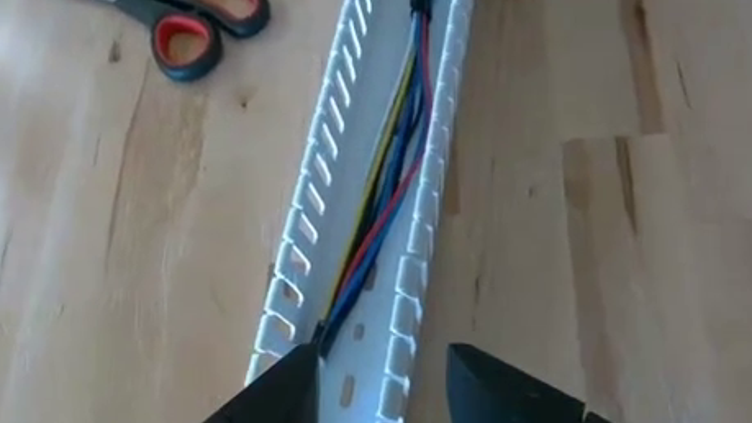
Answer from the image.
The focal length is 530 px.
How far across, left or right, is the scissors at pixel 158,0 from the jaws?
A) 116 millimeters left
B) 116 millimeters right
A)

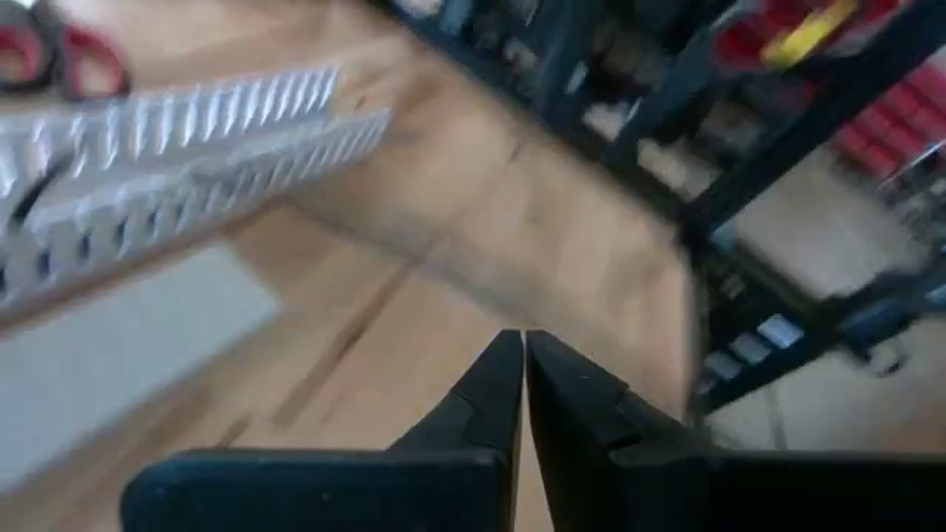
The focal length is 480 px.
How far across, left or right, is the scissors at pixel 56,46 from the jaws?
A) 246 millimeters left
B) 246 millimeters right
A)

